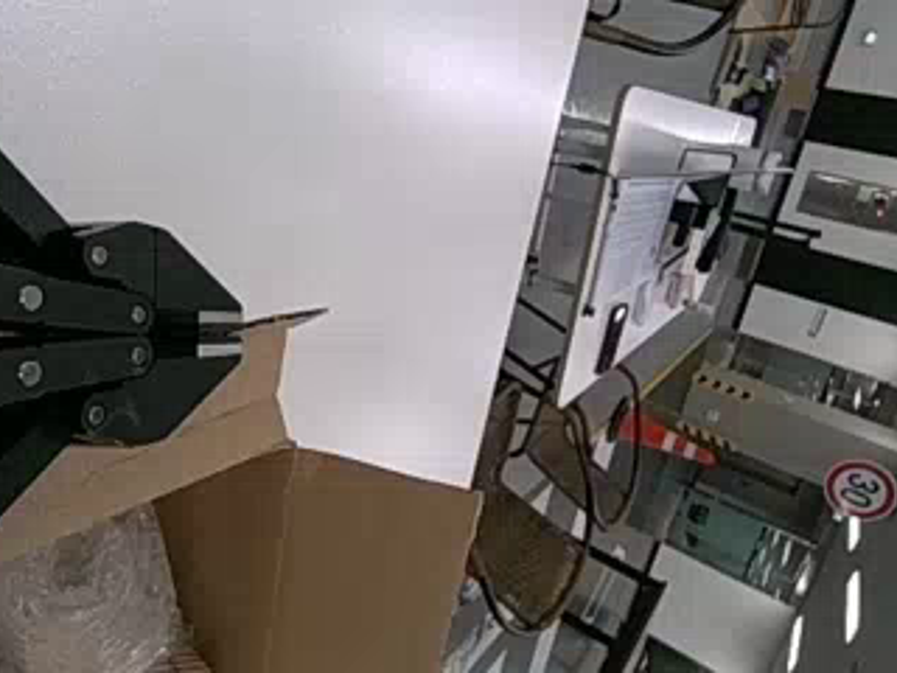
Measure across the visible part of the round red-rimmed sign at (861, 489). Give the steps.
Actual size ≈ 43.9 cm
Edges: (861, 461), (861, 520)
Size in pixels = 520 − 461 = 59 px
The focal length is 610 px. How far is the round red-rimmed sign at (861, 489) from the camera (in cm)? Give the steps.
Distance = focal length × actual size ÷ size in pixels = 610 × 43.9 ÷ 59 = 453.9 cm
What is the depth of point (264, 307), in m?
0.336
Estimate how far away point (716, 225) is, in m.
1.380
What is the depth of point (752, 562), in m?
9.344
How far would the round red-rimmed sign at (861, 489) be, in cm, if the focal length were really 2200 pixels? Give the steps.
Distance = focal length × actual size ÷ size in pixels = 2200 × 43.9 ÷ 59 = 1636.9 cm
